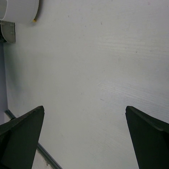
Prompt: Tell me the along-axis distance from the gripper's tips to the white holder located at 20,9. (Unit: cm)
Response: 32.6

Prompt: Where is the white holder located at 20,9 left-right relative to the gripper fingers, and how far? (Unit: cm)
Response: left 17.3

